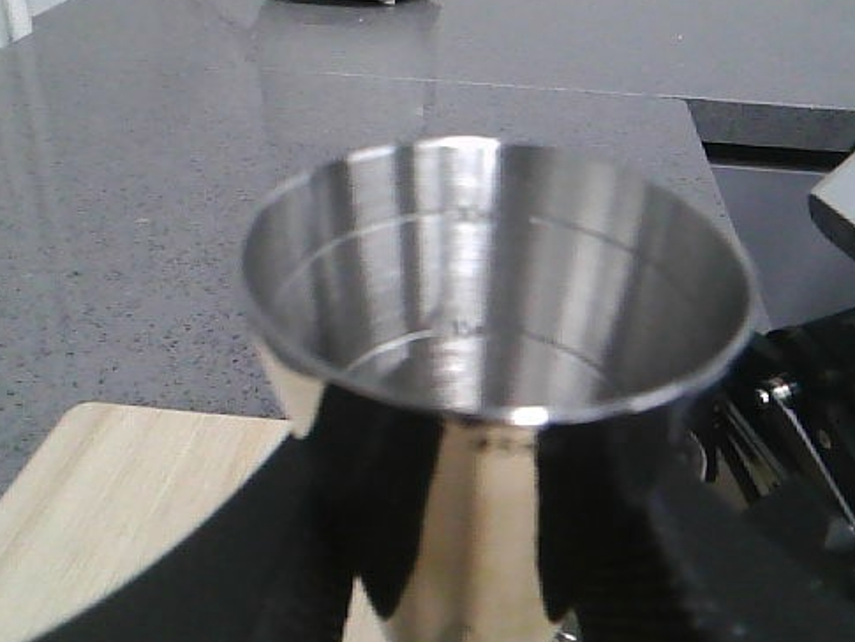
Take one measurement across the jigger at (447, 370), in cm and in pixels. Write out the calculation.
True span ~ 4.6 cm
Edges: (246, 250), (651, 492)
Apparent span = sqrt((651 - 246)**2 + (492 - 250)**2) = 472 px
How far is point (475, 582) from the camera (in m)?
0.08
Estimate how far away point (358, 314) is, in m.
0.11
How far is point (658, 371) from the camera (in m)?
0.11
